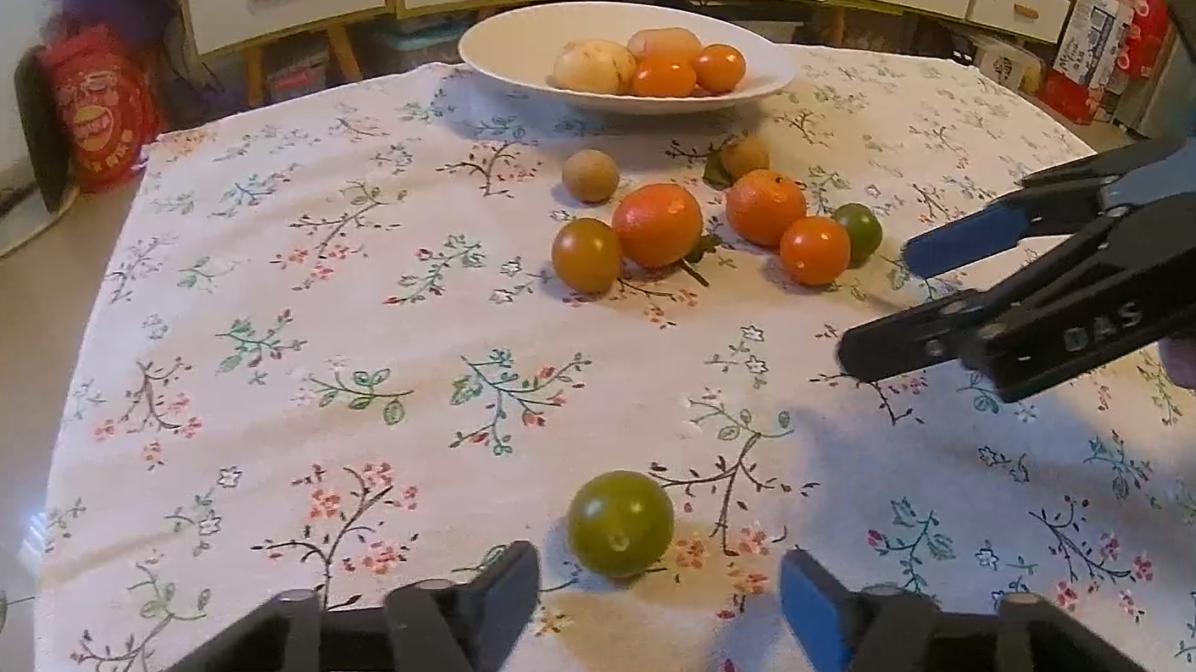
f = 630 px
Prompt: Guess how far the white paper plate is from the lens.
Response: Depth: 14.3 inches.

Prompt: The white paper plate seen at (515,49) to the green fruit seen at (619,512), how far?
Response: Around 13.6 inches.

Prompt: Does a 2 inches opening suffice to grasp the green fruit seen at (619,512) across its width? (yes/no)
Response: yes

